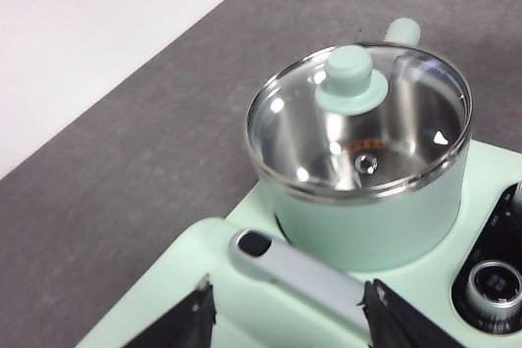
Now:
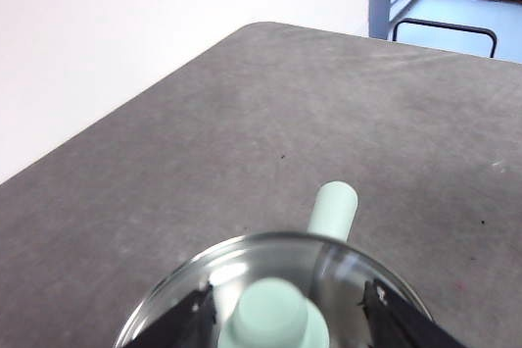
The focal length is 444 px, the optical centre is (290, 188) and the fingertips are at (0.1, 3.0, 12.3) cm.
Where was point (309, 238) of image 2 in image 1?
[385, 46]
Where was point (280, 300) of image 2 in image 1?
[355, 54]
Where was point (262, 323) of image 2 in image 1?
[345, 63]
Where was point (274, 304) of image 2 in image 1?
[352, 53]
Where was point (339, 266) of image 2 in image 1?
[414, 70]
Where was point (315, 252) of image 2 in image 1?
[393, 58]
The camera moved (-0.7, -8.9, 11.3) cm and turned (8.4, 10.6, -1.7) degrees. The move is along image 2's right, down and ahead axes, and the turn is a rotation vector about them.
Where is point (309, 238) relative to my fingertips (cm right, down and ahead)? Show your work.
Same point in image 1: (385, 46)
Lens distortion: small
Corrected for the turn = (385, 46) rotated by (-8.4, -10.6, 1.7) degrees = (303, 119)
Shift in y = 119 - 238 = -119 px
Pixels from centre = 119 - 188 = -69 px
Depth = (focal length * move down - pixels from centre * move ahead) / shift = (444 * (-8.9) - (-69) * 11.3) / (-119) = (-3951.6 - (-779.7)) / (-119) = -3171.9 / (-119) = 26.7 cm
Right of the camera = (x - centre x) * depth / focal length = (309 - 290) * 26.7 / 444 = 1.1 cm
Down from the camera = (y - centre y) * depth / focal length = (238 - 188) * 26.7 / 444 = 3.0 cm
Offset = (right, down, depth) - fingertips = (1.1, 3.0, 26.7) - (0.1, 3.0, 12.3) = (1.0, 0.0, 14.4) cm
If I closed now, would that point be between the fingertips? no
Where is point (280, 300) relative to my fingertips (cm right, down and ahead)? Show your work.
Same point in image 1: (355, 54)
Lens distortion: small
Corrected for the turn = (355, 54) rotated by (-8.4, -10.6, 1.7) degrees = (274, 124)
Shift in y = 124 - 300 = -176 px
Pixels from centre = 124 - 188 = -64 px
Depth = (focal length * move down - pixels from centre * move ahead) / shift = (444 * (-8.9) - (-64) * 11.3) / (-176) = (-3951.6 - (-723.2)) / (-176) = -3228.4 / (-176) = 18.3 cm
Right of the camera = (x - centre x) * depth / focal length = (280 - 290) * 18.3 / 444 = -0.4 cm
Down from the camera = (y - centre y) * depth / focal length = (300 - 188) * 18.3 / 444 = 4.6 cm
Offset = (right, down, depth) - fingertips = (-0.4, 4.6, 18.3) - (0.1, 3.0, 12.3) = (-0.5, 1.6, 6.0) cm
If I closed now, would that point be between the fingertips? no
